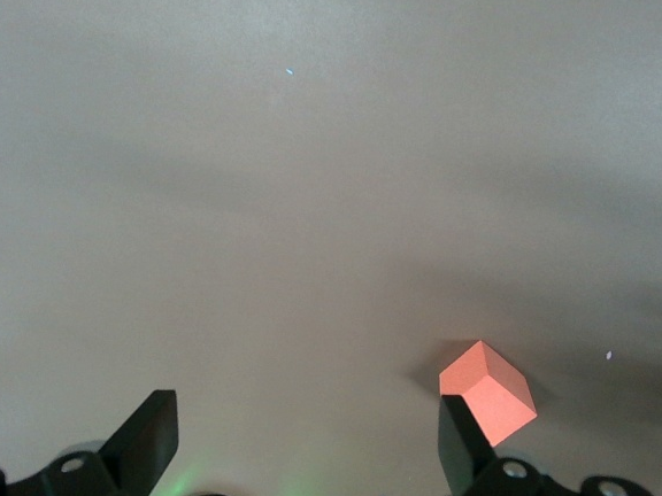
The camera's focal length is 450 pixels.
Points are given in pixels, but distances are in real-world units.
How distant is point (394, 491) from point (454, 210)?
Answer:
roughly 354 millimetres
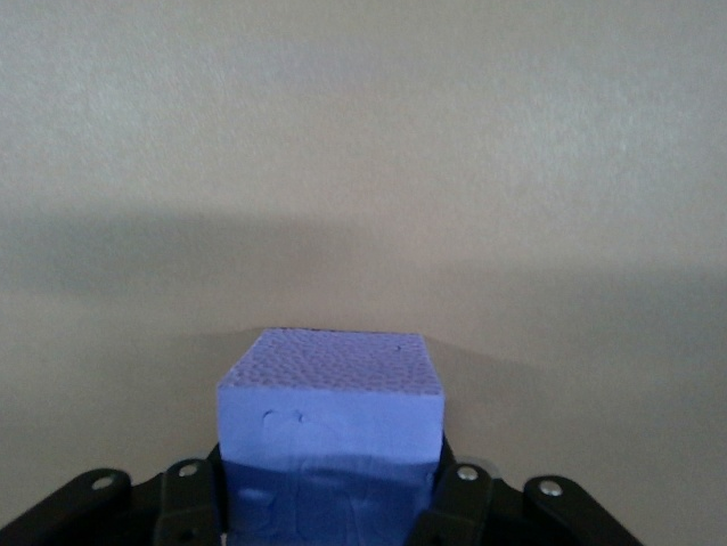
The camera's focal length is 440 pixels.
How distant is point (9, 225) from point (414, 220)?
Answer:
roughly 152 millimetres
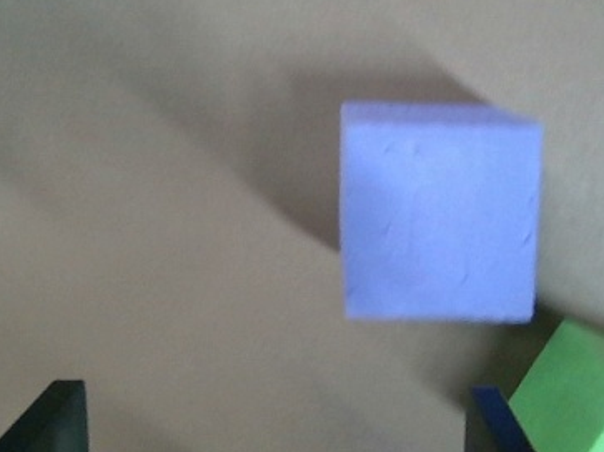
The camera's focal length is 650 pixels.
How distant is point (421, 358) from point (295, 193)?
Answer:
roughly 87 millimetres
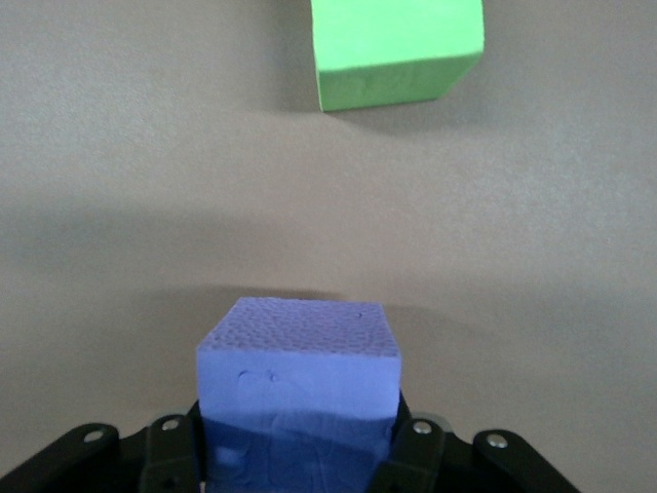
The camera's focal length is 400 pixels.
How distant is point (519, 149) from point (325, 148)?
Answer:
roughly 95 millimetres
